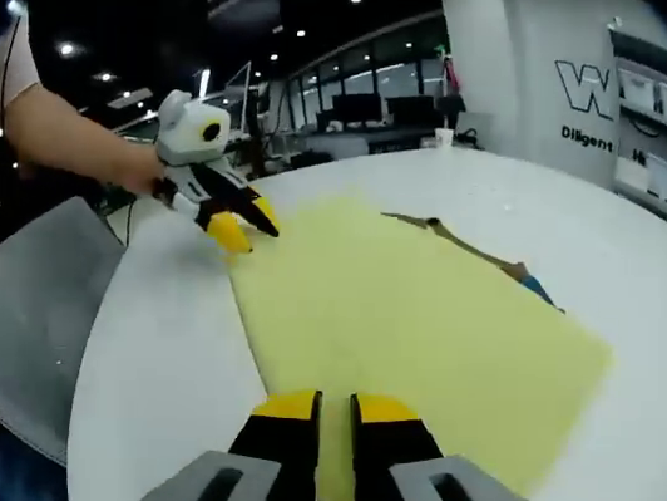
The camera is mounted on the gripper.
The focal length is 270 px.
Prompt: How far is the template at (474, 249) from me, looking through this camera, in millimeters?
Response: 246

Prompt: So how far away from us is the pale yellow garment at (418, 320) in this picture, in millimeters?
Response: 162

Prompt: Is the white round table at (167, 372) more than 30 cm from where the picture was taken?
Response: no

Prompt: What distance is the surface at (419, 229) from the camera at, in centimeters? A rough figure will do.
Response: 29

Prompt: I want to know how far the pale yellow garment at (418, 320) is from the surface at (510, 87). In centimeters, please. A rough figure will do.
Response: 258

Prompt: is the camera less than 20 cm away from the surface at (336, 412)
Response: yes

